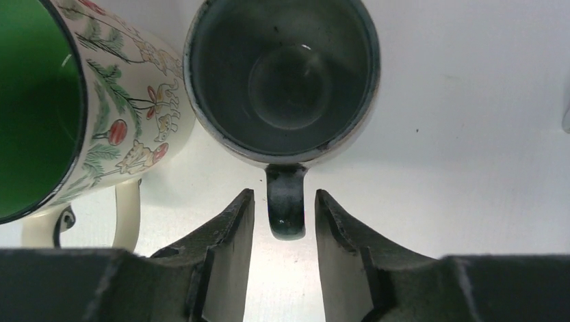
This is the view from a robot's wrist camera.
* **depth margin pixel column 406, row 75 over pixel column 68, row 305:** 17 cm
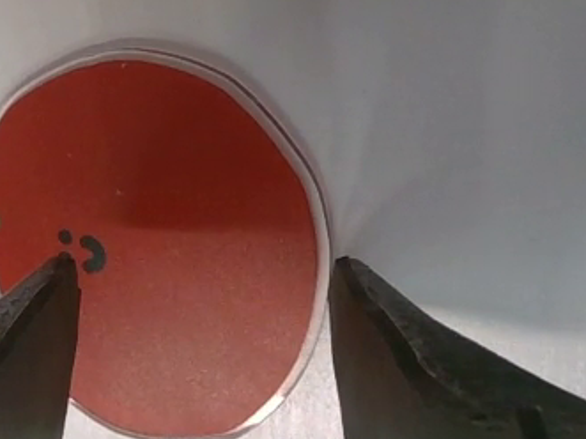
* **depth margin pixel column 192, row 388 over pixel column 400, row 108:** 3 cm
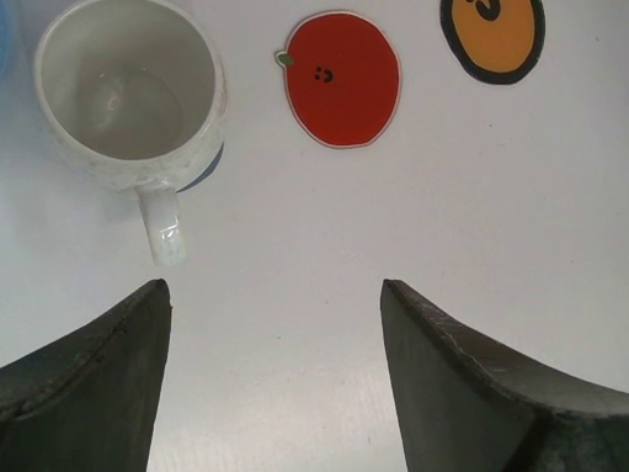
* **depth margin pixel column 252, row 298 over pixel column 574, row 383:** 25 cm
